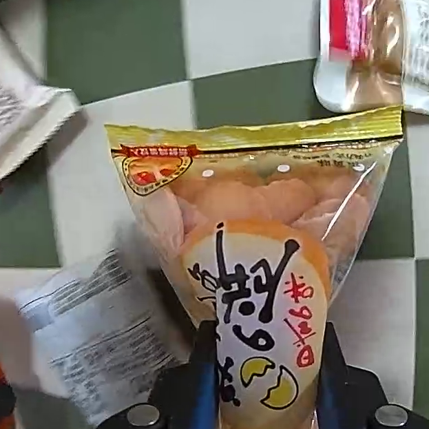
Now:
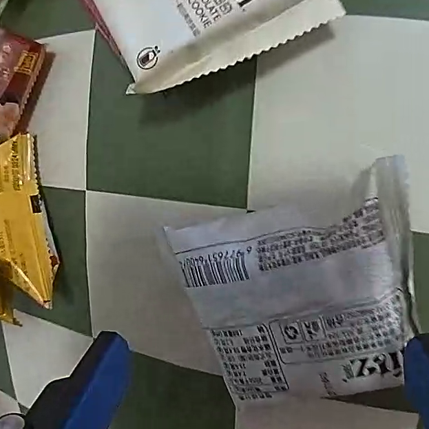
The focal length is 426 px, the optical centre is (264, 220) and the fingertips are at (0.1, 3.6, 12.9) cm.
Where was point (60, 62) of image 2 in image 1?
out of view
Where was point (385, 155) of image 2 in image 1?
[125, 213]
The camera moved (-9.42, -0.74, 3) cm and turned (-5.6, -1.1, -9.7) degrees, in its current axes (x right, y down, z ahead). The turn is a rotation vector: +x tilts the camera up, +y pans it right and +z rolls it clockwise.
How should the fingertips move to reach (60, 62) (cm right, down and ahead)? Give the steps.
Same point in image 1: out of view, so can't triangulate
Depth ≈ 20.2 cm
Right of the camera ≈ -11.1 cm
Down from the camera ≈ -8.6 cm
From the fingertips = (right, down, depth) - fingertips = (-11.1, -8.6, 20.2) - (0.1, 3.6, 12.9) = (-11.2, -12.2, 7.3) cm
If I closed now, would that point be between the fingertips? no
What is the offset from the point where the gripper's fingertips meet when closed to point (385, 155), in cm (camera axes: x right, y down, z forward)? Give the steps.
Same point in image 1: (125, 213)
Lens distortion: small
Without the rotation = (125, 213) rotated by (5.6, 1.1, 9.7) degrees = (139, 149)
Shift in x = 139 - 385 = -246 px
Pixels from centre = 139 - 264 = -125 px
Depth = (focal length * move right - pixels from centre * move ahead) / shift = (426 * (-9.42) - (-125) * 3) / (-246) = (-4012.92 - (-375)) / (-246) = -3637.92 / (-246) = 14.8 cm
Right of the camera ≈ 4.4 cm
Down from the camera ≈ -2.4 cm
From the fingertips = (right, down, depth) - fingertips = (4.4, -2.4, 14.8) - (0.1, 3.6, 12.9) = (4.3, -6.0, 1.9) cm
If I closed now, would that point be between the fingertips? no
